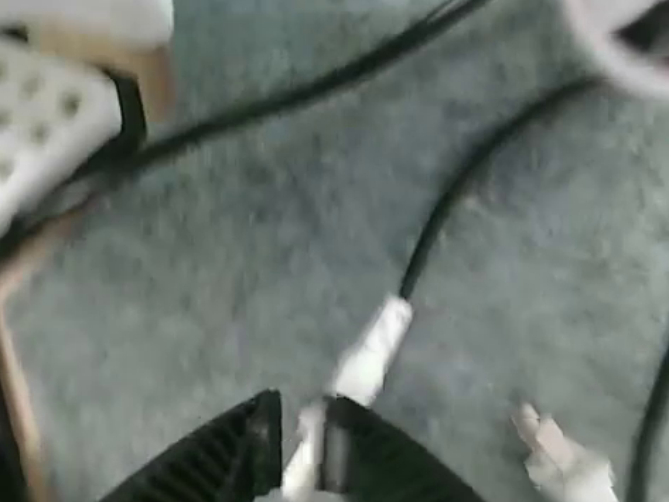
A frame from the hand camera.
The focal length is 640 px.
Prompt: What's the 3D distance pixel (365, 103) to pixel (255, 170)? Give it in inches.
Response: Approx. 1.3 inches

Prompt: What's the 3D distance pixel (301, 340) to pixel (437, 55)? Give it in inches.
Response: Approx. 3.1 inches

Prompt: What's the 3D distance pixel (249, 249) to pixel (270, 125)? Give it in inches.
Response: Approx. 1.2 inches

